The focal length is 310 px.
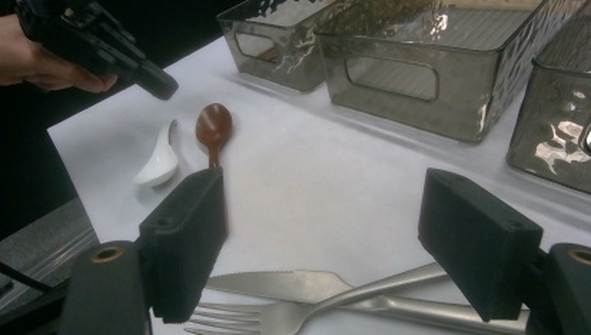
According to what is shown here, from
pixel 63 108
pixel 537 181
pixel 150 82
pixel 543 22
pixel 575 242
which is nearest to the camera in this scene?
pixel 575 242

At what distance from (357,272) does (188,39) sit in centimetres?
116.3

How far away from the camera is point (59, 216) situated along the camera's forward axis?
1.30 metres

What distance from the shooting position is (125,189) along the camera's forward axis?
30.7 centimetres

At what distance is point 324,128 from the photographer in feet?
0.98

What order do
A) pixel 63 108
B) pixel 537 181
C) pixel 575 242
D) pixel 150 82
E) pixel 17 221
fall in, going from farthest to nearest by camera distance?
pixel 17 221 → pixel 63 108 → pixel 150 82 → pixel 537 181 → pixel 575 242

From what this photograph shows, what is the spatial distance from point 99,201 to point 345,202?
0.24 meters

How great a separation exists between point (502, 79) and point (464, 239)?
18.5cm

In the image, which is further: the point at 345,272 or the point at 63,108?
the point at 63,108

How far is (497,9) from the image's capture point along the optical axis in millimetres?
386

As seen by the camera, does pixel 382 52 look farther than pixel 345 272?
Yes

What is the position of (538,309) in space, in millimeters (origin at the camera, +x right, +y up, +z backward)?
(50, -29, -63)

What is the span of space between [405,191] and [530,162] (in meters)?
0.08

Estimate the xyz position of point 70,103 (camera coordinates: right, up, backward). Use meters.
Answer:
(-0.790, 0.224, -1.081)

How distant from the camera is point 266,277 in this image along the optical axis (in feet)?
0.65

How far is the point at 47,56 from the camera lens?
0.913 ft

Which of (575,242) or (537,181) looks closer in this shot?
(575,242)

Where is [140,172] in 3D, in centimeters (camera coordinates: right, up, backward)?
(-15.4, -0.5, -30.8)

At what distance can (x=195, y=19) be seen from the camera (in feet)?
3.62

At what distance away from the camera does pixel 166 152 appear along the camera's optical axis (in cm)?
32.2

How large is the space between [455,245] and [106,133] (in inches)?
17.11

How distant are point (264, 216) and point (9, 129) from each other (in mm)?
1251

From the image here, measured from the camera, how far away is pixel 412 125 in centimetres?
26.6
